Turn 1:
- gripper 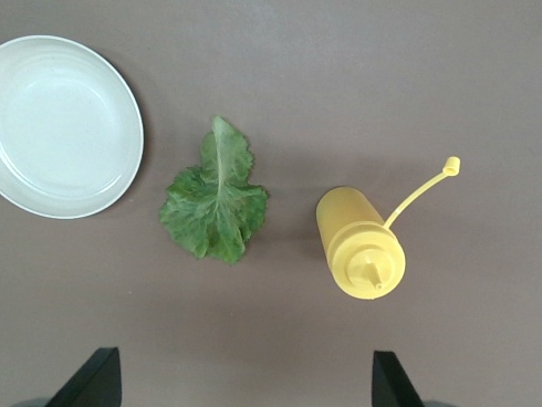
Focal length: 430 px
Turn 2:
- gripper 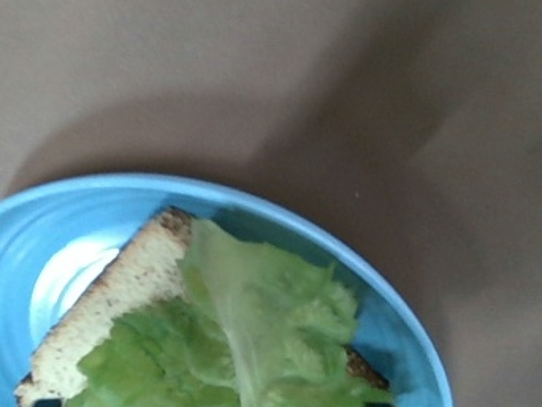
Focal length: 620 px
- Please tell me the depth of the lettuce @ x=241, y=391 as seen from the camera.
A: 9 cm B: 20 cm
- B
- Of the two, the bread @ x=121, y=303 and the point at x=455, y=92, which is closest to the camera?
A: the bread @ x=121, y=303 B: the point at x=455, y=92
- B
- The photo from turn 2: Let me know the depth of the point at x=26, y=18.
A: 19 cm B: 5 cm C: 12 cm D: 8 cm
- A
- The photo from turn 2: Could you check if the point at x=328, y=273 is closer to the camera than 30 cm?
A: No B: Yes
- B
